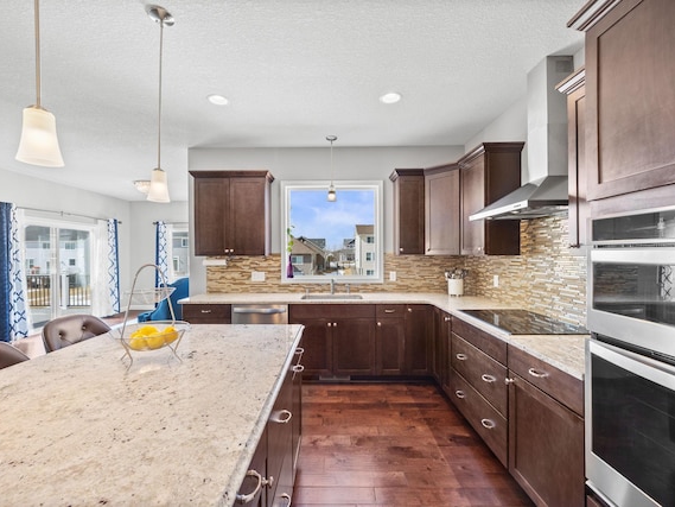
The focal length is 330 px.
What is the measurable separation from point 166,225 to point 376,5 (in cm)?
712

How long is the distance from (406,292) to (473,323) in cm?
161

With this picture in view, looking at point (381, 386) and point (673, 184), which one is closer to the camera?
point (673, 184)

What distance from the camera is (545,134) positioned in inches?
86.7

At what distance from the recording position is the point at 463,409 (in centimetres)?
255

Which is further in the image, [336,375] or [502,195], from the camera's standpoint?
[336,375]

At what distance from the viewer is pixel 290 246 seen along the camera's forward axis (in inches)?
158

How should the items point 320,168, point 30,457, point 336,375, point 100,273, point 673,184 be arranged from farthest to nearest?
point 100,273
point 320,168
point 336,375
point 673,184
point 30,457

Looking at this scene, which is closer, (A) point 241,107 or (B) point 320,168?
(A) point 241,107

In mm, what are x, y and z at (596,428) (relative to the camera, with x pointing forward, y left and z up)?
(1263, -968, -654)

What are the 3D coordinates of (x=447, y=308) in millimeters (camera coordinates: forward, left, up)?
(2883, -949, -472)

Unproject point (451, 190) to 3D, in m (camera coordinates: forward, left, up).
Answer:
(3.34, -1.14, 0.63)

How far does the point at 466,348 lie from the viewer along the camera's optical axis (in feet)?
8.15

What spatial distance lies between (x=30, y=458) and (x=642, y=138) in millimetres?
1888

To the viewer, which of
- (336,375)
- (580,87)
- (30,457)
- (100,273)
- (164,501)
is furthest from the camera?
(100,273)

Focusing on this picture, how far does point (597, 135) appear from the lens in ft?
4.26

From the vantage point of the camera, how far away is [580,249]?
1.79m

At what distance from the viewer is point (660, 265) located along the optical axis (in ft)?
3.39

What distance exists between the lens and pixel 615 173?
1.21 metres

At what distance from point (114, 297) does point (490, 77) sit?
306 inches

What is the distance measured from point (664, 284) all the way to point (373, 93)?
2.26 meters

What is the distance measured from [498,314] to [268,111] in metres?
2.56

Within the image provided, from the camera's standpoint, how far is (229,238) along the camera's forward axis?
362cm
